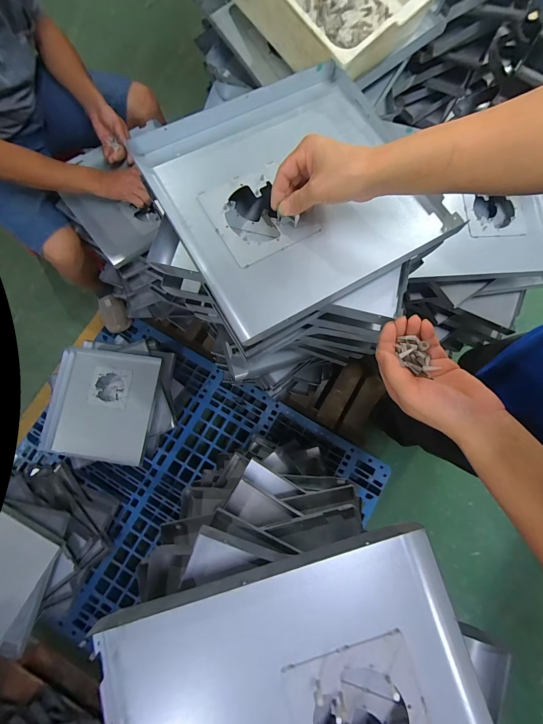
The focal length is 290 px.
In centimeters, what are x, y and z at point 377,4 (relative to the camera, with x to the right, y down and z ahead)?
(19.1, -64.7, 52.8)

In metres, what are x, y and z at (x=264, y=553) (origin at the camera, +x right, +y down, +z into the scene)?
(-0.008, 0.211, 0.323)

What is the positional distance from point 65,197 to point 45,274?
567 millimetres

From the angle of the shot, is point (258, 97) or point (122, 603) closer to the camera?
point (258, 97)

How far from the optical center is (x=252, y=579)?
0.953 feet

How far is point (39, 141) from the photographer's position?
2.400ft

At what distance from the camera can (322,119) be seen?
0.45 m

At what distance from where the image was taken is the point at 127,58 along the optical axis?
139.0 cm

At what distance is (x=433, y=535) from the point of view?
110.7 centimetres

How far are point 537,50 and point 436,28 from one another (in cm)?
29.7

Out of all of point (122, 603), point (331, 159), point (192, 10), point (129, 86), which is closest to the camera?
point (331, 159)

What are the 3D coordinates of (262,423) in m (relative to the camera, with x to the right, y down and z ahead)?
(-0.032, 0.220, 1.046)

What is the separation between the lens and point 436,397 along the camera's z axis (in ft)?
0.93

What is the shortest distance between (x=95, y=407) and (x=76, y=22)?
5.718ft

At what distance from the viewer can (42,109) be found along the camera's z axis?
0.71 m

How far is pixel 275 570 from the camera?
0.29 metres

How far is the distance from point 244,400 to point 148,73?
169.6 centimetres

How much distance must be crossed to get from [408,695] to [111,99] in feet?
3.96

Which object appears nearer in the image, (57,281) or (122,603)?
(122,603)

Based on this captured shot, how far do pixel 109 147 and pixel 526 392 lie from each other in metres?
0.97

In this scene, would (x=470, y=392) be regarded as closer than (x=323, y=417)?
Yes

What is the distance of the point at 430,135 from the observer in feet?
0.95

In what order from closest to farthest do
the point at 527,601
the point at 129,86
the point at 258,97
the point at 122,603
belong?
the point at 258,97
the point at 129,86
the point at 122,603
the point at 527,601
